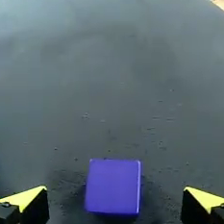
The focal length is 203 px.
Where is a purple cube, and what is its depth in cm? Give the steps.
Position in the image: (114, 185)
Opposite edges: (86, 185), (141, 188)
Size in the image = √((141 - 86)² + (188 - 185)²) = 55 px
Real size ≈ 3.0 cm
Depth = focal length × real size / size in the image = 203 × 3.0 / 55 = 11.1 cm
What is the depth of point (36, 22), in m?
0.261
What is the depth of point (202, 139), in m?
0.142
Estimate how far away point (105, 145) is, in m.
0.150
